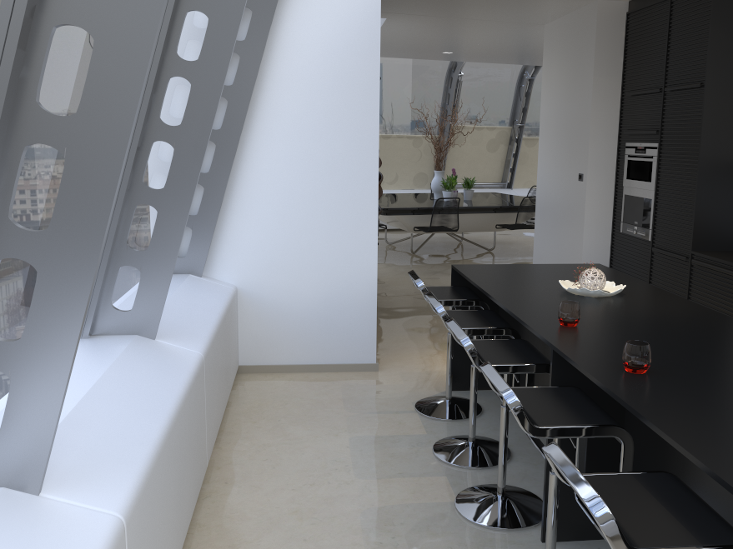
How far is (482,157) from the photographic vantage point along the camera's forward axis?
46.1 ft

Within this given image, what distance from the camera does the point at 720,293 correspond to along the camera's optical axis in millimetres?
5159

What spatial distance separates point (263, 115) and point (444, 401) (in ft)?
7.33

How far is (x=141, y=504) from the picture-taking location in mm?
2225

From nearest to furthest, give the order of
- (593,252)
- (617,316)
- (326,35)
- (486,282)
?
(617,316)
(486,282)
(326,35)
(593,252)

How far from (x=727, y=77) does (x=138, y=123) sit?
423 centimetres

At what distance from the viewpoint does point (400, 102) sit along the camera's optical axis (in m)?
13.1

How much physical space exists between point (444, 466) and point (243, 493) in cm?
102

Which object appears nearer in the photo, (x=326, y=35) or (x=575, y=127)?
(x=326, y=35)

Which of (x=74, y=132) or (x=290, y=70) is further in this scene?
(x=290, y=70)

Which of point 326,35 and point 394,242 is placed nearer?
point 326,35

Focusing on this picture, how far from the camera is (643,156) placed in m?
6.25

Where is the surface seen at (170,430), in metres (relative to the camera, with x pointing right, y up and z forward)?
(-0.71, -0.56, 2.69)

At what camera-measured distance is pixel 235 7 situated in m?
3.26

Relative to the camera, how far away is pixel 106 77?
71.4 inches

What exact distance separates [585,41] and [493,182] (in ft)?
24.9

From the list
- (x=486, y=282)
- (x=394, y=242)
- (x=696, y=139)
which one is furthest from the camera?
(x=394, y=242)

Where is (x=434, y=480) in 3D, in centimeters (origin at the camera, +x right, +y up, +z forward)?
(33, -101, 365)

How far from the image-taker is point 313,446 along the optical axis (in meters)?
4.04

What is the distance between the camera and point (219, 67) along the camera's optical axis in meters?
3.30

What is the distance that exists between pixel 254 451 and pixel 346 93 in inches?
96.0

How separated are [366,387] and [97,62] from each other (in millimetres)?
3491

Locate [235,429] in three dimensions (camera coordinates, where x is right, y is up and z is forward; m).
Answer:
(-0.75, -0.89, 4.27)
